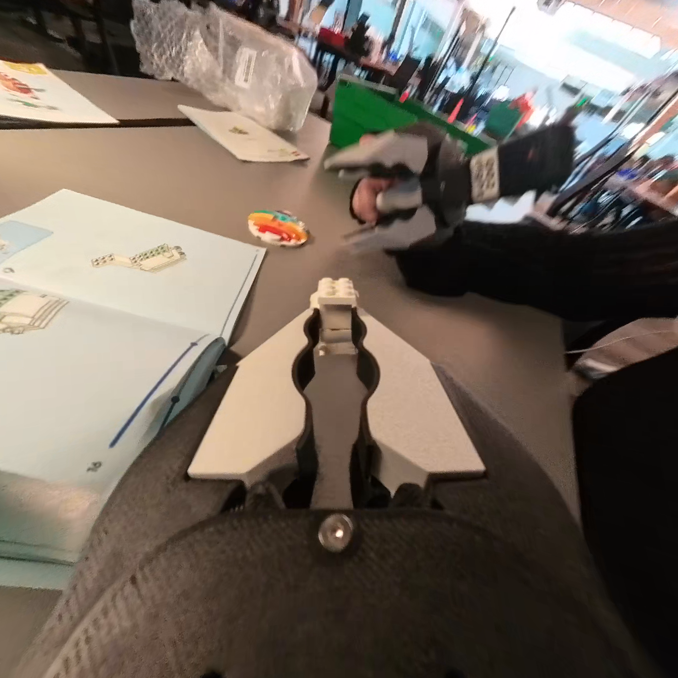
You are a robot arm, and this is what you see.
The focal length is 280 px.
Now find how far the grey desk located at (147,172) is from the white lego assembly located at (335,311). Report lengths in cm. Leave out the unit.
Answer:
30.0
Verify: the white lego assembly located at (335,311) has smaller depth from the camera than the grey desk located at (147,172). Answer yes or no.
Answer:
yes
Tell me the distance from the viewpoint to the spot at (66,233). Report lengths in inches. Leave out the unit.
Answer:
8.2
